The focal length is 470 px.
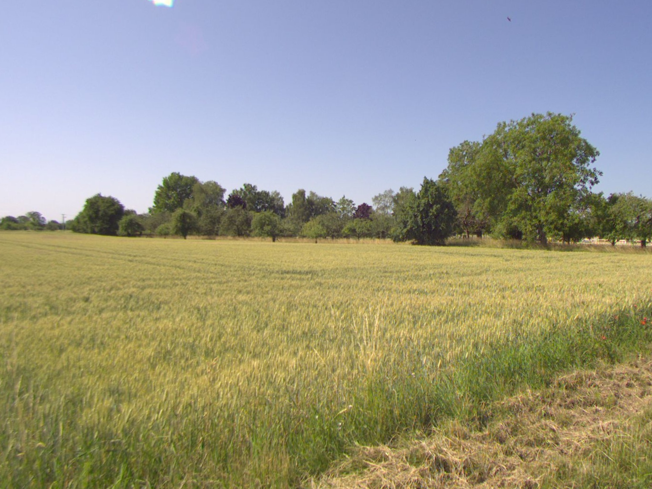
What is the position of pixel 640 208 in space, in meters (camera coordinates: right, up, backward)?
(29.23, 3.21, -41.64)

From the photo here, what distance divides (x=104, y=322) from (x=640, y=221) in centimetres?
5402

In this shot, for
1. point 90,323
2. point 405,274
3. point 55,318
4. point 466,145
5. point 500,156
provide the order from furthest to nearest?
1. point 466,145
2. point 500,156
3. point 405,274
4. point 55,318
5. point 90,323

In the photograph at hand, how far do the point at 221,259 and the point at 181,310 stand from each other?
17.2m

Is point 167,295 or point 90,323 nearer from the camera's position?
point 90,323

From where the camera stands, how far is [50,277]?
14.1m

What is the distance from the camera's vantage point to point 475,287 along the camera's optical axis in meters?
10.8

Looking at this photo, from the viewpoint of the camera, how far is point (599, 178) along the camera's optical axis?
4888cm

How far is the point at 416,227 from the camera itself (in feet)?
169

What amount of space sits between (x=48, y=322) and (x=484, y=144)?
53.3 meters

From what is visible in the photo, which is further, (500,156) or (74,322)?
(500,156)

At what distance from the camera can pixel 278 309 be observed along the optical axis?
8.00 meters

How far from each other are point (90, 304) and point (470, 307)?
698cm

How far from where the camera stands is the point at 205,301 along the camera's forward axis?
903 centimetres

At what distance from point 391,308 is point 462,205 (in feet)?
195

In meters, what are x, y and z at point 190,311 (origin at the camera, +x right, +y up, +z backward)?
(-2.45, -1.17, -8.81)

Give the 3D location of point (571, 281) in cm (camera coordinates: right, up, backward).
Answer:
(636, -93, -1175)

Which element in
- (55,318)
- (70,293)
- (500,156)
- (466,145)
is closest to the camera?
(55,318)

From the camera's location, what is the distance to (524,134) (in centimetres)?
5051

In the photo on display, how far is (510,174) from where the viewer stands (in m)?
48.9

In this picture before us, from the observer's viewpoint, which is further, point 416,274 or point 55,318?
point 416,274

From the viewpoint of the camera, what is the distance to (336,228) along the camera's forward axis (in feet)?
251

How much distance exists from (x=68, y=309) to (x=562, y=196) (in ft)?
156
